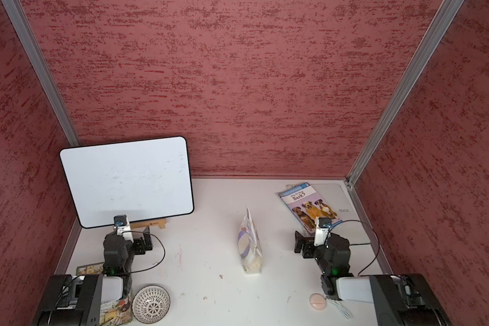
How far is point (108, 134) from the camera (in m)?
1.102
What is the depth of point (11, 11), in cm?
75.1
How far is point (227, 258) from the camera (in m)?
0.974
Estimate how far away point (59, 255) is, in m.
1.028
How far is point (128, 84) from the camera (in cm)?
93.4
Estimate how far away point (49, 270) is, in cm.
96.1
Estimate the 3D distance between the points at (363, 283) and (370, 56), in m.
0.718
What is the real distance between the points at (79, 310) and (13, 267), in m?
0.464
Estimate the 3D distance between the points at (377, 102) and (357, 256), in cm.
56.3
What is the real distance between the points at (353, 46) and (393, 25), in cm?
11.2
